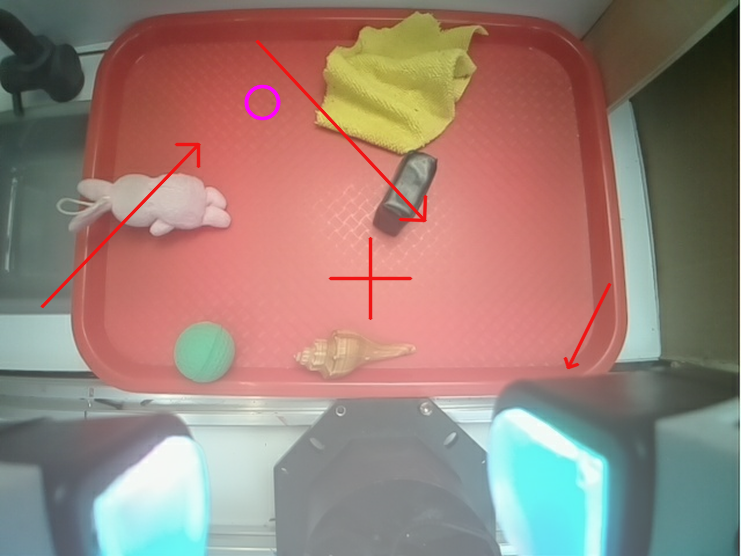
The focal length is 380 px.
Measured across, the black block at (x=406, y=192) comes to 1 inch.
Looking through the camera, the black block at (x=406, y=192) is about 10 inches away.
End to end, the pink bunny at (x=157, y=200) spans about 3 inches.
